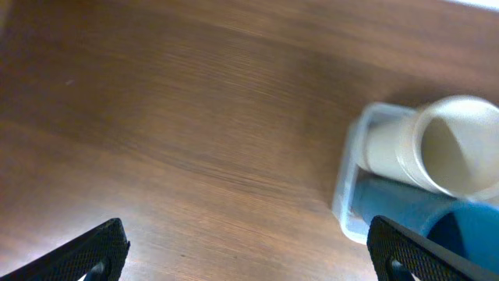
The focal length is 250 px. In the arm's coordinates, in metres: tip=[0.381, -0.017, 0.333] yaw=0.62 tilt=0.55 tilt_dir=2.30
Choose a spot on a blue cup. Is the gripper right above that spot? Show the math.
Blue cup: pixel (458, 223)
Going straight down, the gripper lands at: (261, 179)
Offset right in the picture ≈ 0.206 m
Offset up in the picture ≈ -0.034 m
Picture right, in the arm's axes = (cos(yaw), sin(yaw)) = (cos(0.62), sin(0.62)) = (0.814, 0.581)
Picture up, in the arm's axes = (-sin(yaw), cos(yaw)) = (-0.581, 0.814)
Move = offset right * picture right + offset up * picture up = 0.206 * (0.814, 0.581) + (-0.034) * (-0.581, 0.814) = (0.187, 0.092) m
Target = tip + move = (0.381, -0.017) + (0.187, 0.092) = (0.568, 0.075) m
Length of the move = sqrt(0.187^2 + 0.092^2) = 0.208 m
Lined up (within 0.02 m)? 0.208 >= 0.02, so no
